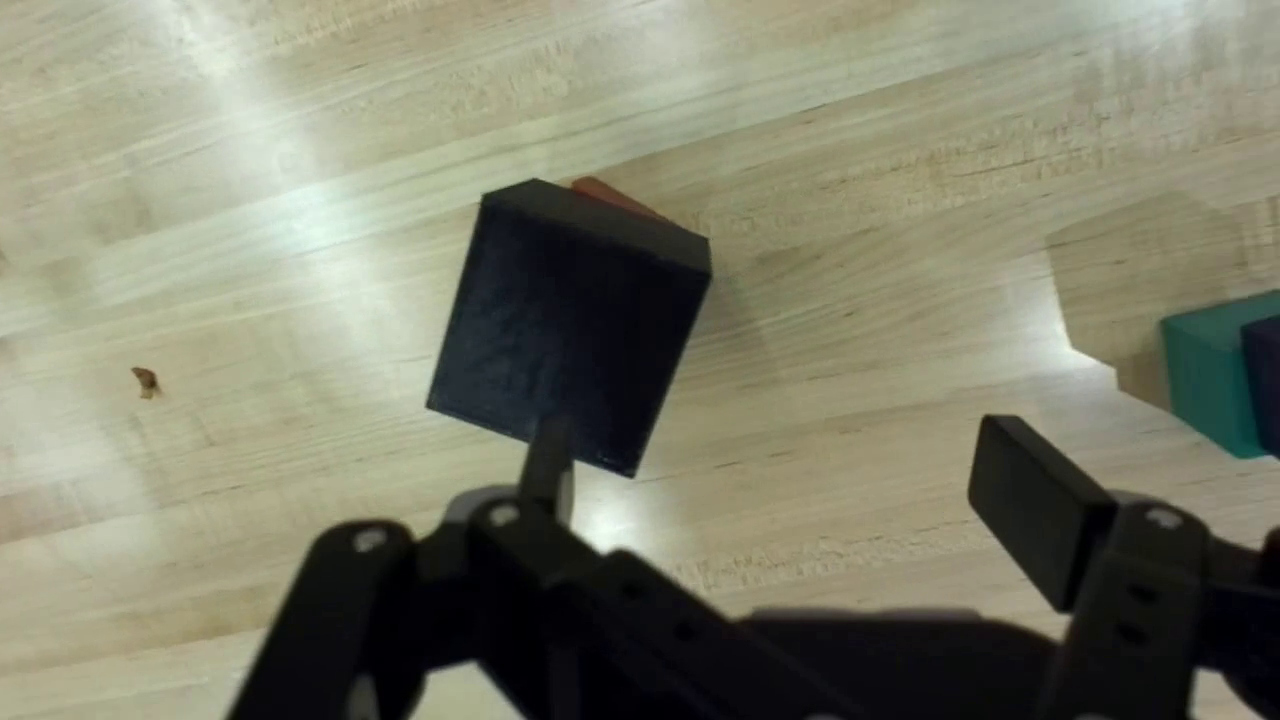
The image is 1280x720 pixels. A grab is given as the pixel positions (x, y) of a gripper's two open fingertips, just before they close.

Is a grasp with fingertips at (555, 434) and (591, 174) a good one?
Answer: Yes

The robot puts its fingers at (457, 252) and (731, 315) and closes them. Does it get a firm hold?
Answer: Yes

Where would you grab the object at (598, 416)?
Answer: [[451, 272], [710, 366]]

